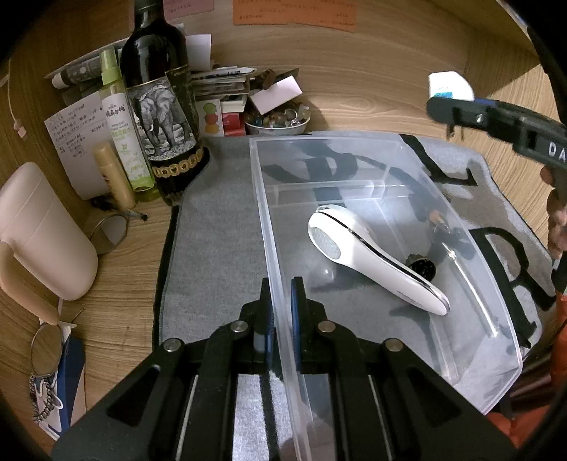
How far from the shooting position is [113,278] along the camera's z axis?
0.605ft

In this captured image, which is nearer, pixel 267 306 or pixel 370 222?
pixel 267 306

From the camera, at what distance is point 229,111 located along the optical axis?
0.253m

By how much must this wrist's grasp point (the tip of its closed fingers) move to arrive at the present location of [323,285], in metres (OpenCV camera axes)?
(0.034, 0.014, 0.052)

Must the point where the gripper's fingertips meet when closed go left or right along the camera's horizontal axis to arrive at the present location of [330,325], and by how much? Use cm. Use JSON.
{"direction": "right", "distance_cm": 1.9}

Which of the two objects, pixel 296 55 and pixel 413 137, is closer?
pixel 296 55

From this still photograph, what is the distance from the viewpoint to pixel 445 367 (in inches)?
5.01

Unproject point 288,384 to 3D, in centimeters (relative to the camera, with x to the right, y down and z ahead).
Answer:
(0.2, 6.4, 7.3)

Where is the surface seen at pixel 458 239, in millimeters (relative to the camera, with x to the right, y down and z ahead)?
(143, 8, 137)

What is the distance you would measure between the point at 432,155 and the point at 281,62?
13.32 inches

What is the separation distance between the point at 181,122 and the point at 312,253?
18.3cm

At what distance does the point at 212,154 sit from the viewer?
0.253 m

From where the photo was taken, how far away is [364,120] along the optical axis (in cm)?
40.1

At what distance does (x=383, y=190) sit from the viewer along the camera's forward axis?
244 millimetres

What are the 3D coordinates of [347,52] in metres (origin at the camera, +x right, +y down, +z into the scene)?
(0.115, -0.321, 0.286)

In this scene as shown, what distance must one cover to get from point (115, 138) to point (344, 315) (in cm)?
31.0

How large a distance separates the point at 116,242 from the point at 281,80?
1.040ft

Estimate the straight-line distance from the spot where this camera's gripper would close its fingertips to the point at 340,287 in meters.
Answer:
0.073

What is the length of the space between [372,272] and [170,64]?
0.257m

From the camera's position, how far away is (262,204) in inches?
5.27

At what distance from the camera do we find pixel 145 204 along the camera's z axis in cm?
25.6

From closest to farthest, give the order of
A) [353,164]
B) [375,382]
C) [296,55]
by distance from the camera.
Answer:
[375,382], [353,164], [296,55]

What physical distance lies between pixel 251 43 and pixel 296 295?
0.377 meters

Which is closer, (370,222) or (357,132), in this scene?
(370,222)

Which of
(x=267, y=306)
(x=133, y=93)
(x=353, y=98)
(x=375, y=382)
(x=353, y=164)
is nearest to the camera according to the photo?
(x=375, y=382)

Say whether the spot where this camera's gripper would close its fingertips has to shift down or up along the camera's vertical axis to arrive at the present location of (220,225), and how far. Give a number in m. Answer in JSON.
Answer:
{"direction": "up", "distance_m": 0.039}

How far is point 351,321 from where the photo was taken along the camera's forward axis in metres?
0.162
